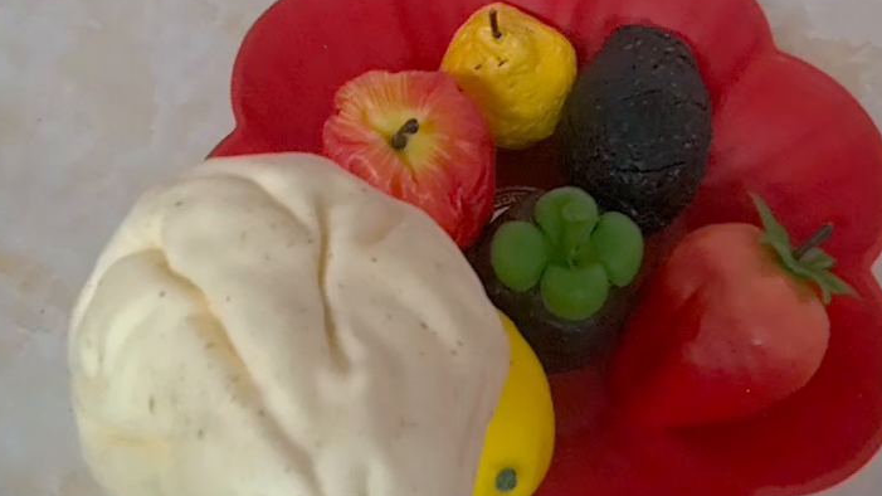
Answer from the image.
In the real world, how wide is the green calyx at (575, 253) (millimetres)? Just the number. 43
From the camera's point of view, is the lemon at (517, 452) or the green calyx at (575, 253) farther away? green calyx
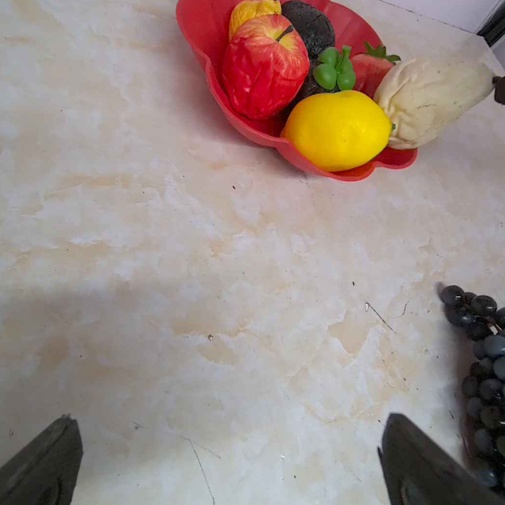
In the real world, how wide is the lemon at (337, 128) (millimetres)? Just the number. 69
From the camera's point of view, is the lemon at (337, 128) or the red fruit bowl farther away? red fruit bowl
